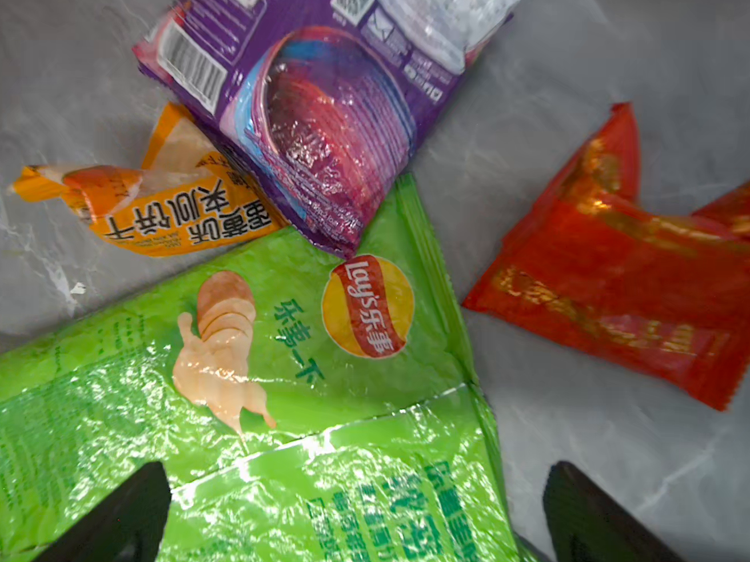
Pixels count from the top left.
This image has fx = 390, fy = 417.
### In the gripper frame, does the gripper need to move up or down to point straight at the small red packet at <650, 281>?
up

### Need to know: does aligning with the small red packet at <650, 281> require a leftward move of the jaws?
nope

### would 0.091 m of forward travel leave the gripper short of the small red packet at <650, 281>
nope

